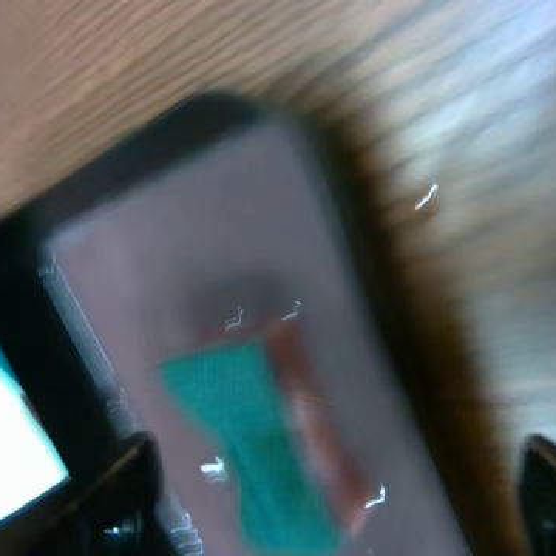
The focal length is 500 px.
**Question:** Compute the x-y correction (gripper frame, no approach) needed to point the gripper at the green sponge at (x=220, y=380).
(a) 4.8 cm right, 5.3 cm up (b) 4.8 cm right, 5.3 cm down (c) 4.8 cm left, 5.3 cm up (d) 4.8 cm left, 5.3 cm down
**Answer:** d

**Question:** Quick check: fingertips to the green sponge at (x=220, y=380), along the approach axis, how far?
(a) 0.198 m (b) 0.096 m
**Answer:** b

